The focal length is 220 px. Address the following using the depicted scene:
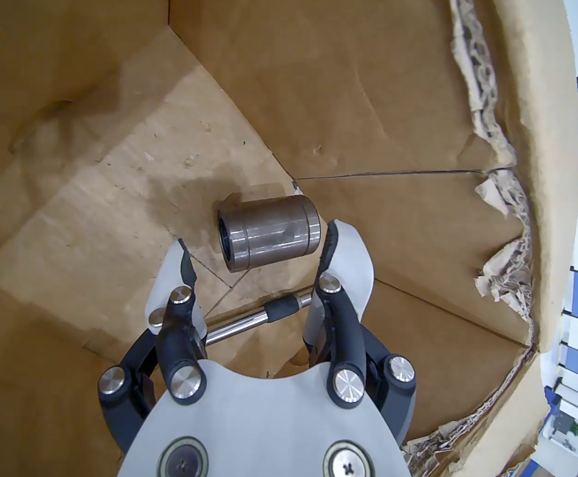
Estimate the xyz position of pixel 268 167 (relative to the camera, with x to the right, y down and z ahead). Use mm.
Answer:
(-20, -60, 190)

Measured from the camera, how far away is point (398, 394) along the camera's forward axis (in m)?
0.072

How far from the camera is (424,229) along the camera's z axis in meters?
0.135

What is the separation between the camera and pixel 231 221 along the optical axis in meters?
0.144

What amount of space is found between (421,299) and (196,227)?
208 millimetres

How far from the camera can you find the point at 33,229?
0.125 m

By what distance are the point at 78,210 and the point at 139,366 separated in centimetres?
12.6

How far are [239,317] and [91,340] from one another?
111mm

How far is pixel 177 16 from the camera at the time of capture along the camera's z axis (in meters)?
0.122

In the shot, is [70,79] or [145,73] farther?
[145,73]

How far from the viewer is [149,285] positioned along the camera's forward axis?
16.5 cm

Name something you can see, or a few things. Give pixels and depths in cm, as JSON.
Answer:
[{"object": "thin shiny rod", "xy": [250, 320], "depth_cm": 19.6}, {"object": "metal cylinder", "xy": [269, 239], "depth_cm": 15.2}]

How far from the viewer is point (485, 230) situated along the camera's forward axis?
105mm

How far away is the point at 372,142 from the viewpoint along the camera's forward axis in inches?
4.36

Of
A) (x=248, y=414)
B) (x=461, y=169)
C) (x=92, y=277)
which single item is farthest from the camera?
(x=92, y=277)

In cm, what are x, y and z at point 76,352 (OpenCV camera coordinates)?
(-15.1, 8.1, 14.4)

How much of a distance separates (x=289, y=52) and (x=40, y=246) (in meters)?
0.188
